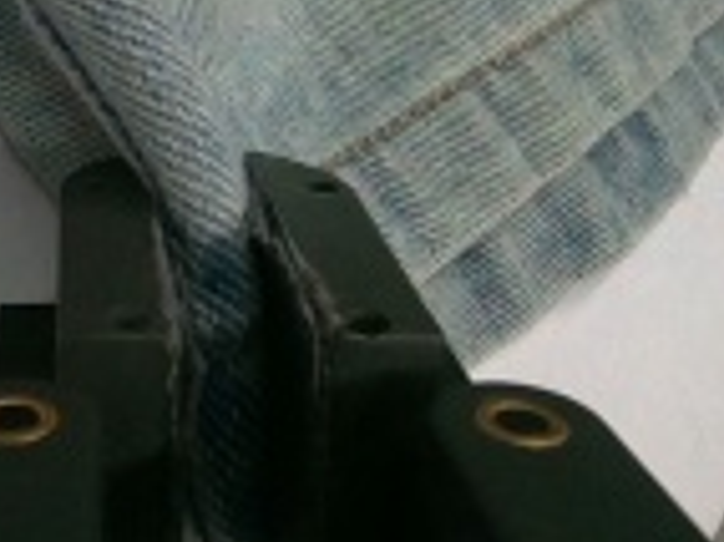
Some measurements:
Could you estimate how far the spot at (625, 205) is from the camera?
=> 16.9 centimetres
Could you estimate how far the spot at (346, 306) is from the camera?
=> 8.2 centimetres
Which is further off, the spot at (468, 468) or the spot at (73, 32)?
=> the spot at (73, 32)
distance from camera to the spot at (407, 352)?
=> 7.9 centimetres
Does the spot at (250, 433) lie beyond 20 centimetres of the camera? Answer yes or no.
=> no
